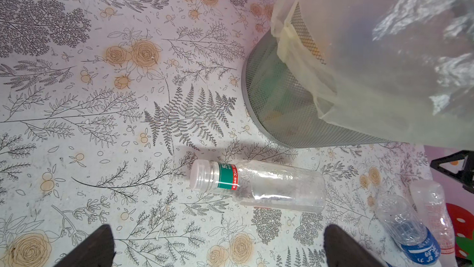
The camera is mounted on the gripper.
Operator: What's the fingertip-to-target distance if the target is the white-capped bottle at (x=262, y=184) in millimetres? Format: JSON
Robot: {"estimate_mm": 204}
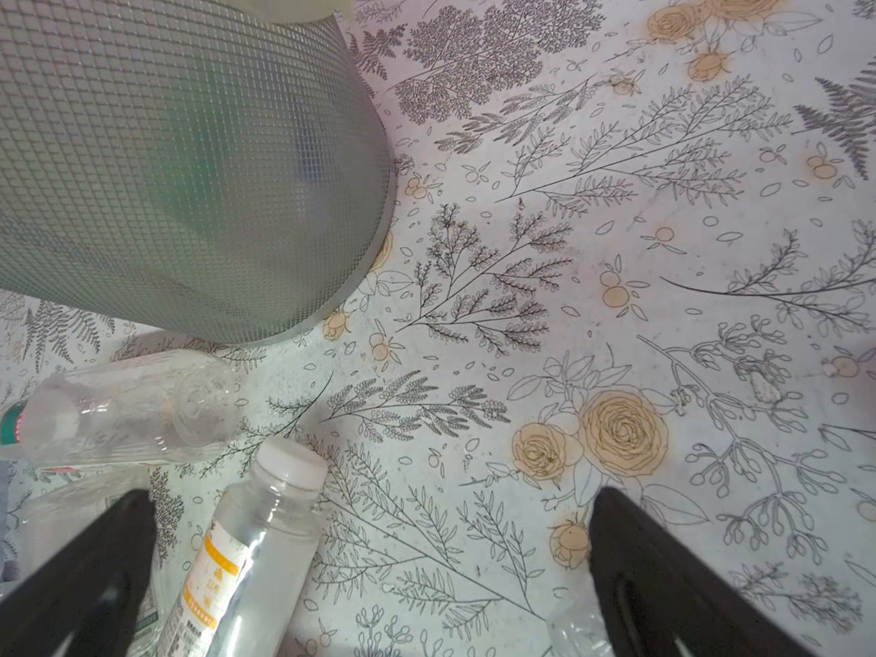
Operator: What's the fingertip-to-target distance if the target is the white-capped bottle at (x=231, y=614) in millimetres? Format: JSON
Robot: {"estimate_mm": 175}
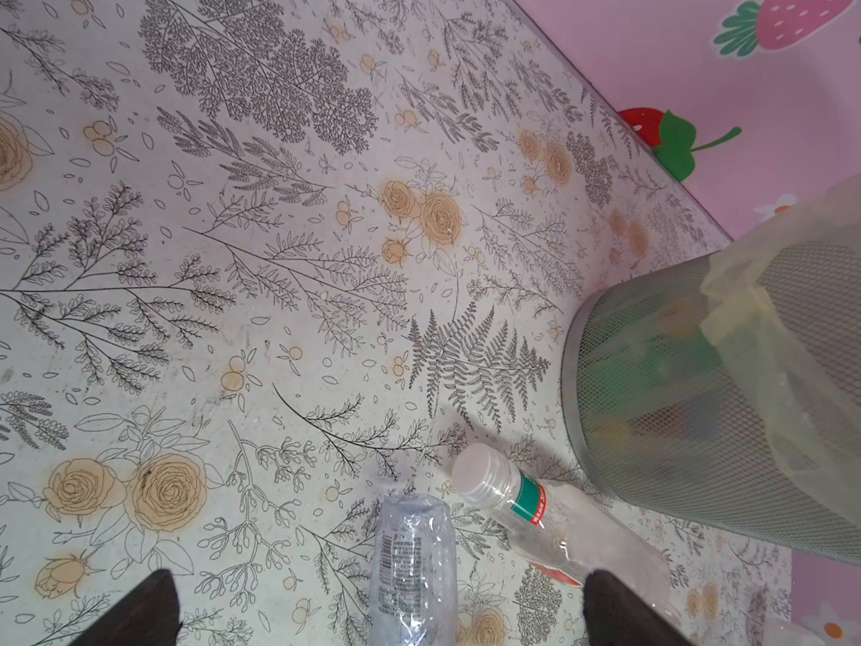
Operator: What's the fingertip-to-target distance if the target is the white-capped bottle at (x=564, y=531) in millimetres? Format: JSON
Robot: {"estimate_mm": 253}
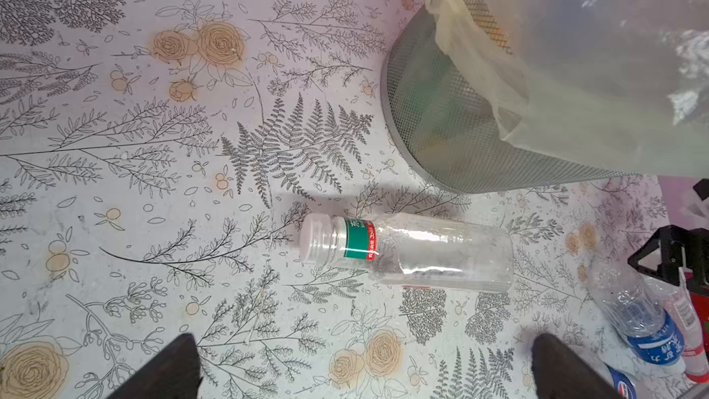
Operator: What's the fingertip-to-target distance if the target is the white-capped bottle at (x=415, y=250) in millimetres? Format: JSON
Robot: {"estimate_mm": 199}
